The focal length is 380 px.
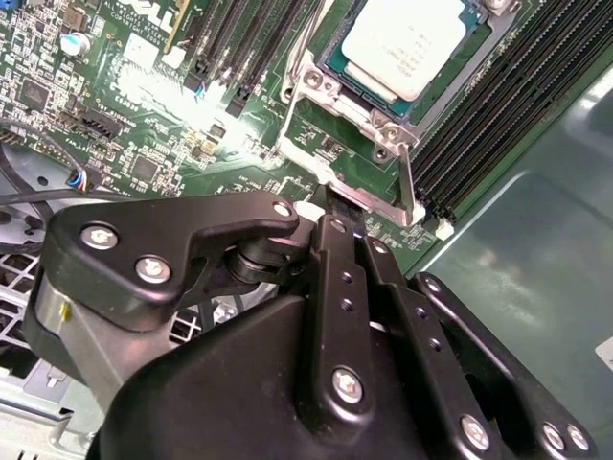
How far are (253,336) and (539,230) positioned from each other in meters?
0.154

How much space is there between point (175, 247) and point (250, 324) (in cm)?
2.2

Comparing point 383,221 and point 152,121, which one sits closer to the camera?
point 152,121

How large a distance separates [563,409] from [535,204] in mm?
116

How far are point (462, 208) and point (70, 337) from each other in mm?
195

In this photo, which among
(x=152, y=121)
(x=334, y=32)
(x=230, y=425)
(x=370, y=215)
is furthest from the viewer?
(x=370, y=215)

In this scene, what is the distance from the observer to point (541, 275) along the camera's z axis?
159 mm

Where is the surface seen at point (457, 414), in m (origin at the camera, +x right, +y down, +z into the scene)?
(0.027, 0.033, 0.066)

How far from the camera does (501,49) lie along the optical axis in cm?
17.1

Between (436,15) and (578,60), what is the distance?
0.073 m

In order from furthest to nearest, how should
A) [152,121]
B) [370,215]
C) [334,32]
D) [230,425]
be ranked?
[370,215] > [152,121] > [334,32] > [230,425]

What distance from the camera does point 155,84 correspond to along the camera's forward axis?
0.178 m

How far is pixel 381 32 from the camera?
0.160 m

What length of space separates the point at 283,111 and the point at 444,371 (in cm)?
14.4

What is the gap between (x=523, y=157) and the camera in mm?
198

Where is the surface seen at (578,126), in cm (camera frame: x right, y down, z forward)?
(13.1, -4.8, 17.9)

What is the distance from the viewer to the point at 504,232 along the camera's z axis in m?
0.188

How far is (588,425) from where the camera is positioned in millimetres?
120

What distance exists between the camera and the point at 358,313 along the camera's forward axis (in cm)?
8.3

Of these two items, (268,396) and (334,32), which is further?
(334,32)

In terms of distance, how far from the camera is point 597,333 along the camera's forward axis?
0.427 ft

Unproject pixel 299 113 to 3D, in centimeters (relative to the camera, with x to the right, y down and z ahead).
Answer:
(-0.3, -5.6, 18.6)

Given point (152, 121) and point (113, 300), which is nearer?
point (113, 300)
